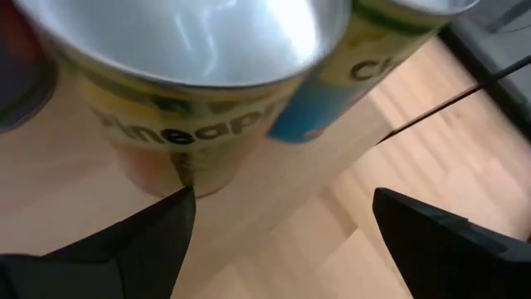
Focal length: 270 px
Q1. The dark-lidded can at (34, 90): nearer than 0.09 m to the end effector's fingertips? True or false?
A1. False.

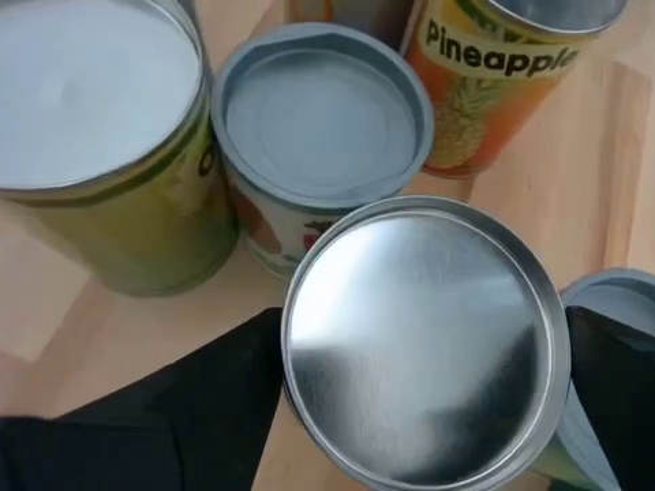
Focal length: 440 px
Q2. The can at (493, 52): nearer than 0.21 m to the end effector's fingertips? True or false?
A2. True.

